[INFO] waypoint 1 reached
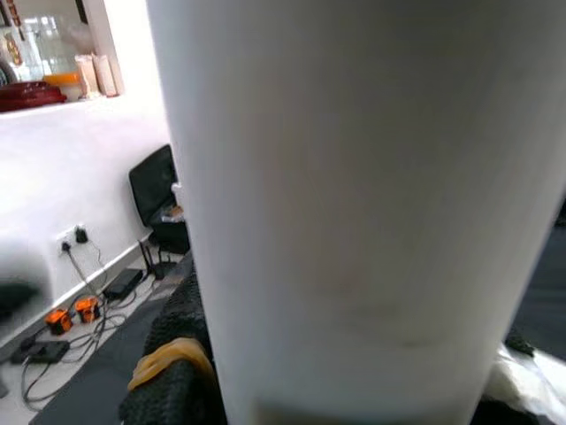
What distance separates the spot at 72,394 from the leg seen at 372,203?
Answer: Roughly 0.33 m.
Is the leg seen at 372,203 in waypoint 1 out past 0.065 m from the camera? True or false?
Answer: False.
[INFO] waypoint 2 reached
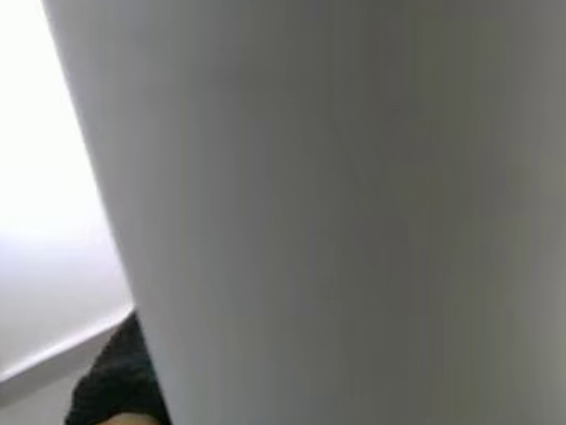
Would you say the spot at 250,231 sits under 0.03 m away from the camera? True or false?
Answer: False.
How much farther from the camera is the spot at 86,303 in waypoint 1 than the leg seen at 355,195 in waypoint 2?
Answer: 1.10 m.
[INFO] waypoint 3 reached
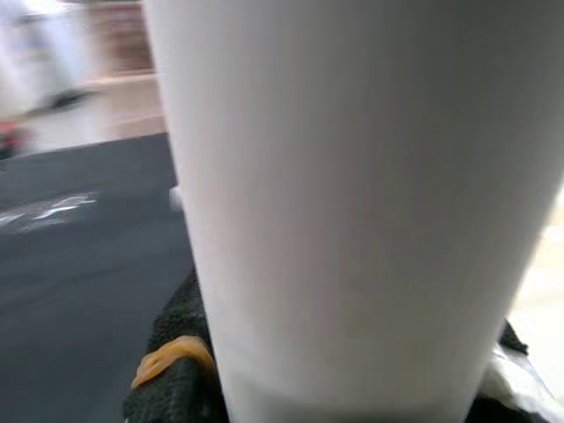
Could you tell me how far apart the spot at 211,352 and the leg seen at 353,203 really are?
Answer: Roughly 0.04 m.
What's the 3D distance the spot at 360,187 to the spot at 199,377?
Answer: Roughly 0.05 m.
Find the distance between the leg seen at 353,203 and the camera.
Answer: Roughly 0.04 m.
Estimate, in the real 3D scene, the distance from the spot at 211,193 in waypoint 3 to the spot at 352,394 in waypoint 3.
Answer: Roughly 0.04 m.
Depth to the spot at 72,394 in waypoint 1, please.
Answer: Roughly 0.28 m.
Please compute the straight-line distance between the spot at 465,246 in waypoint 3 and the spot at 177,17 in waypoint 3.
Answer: Roughly 0.05 m.
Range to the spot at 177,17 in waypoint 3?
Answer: Roughly 0.04 m.
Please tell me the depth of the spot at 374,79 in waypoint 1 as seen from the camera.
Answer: Roughly 0.04 m.
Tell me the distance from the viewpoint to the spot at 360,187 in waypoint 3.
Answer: Roughly 0.04 m.
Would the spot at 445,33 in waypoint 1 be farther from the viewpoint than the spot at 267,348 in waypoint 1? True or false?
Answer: False.
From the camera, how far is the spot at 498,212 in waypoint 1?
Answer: Roughly 0.05 m.
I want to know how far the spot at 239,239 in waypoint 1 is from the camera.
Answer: Roughly 0.05 m.
